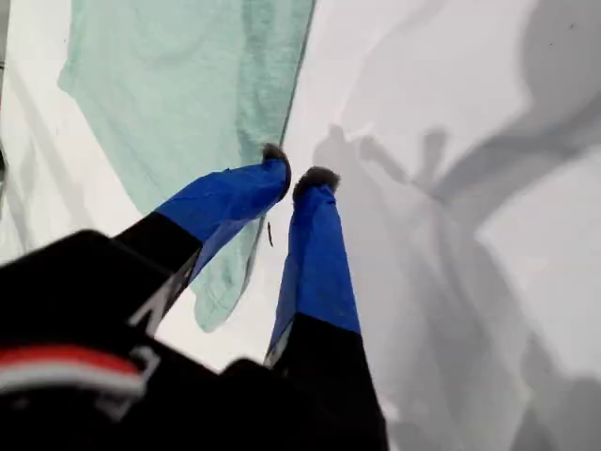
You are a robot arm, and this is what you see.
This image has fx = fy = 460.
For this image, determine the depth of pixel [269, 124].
Roughly 8.5 inches
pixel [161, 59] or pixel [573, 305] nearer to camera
Pixel [573, 305]
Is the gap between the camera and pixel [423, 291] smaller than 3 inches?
No
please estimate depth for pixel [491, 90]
Roughly 5.7 inches
